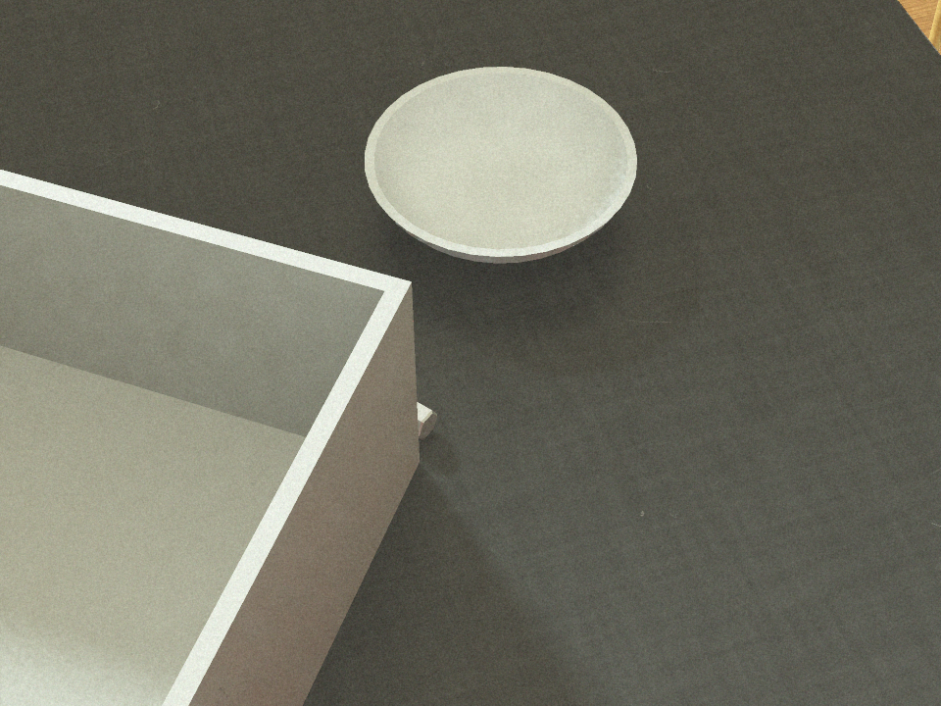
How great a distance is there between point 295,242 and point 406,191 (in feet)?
0.12

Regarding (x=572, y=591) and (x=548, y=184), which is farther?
(x=548, y=184)

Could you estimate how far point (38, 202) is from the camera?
0.45 meters

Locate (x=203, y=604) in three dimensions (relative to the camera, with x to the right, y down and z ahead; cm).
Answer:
(-7.0, 6.6, 45.6)

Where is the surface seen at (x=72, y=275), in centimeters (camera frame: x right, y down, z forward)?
(-10.8, -2.1, 47.3)

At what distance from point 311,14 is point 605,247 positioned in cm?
15.0

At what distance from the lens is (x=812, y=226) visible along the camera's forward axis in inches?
21.56

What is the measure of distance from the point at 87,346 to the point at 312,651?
0.394 feet

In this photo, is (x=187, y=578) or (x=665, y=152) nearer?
(x=187, y=578)

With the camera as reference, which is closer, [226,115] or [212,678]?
[212,678]

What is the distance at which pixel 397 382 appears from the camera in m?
0.45

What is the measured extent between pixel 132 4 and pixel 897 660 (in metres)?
0.35

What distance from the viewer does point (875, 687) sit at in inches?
17.45

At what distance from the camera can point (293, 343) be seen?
46.0 centimetres

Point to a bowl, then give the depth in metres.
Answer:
(500, 164), 0.560 metres

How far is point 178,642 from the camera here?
44.9 cm

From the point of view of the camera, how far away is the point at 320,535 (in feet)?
1.36

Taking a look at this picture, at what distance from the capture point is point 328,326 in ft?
1.47
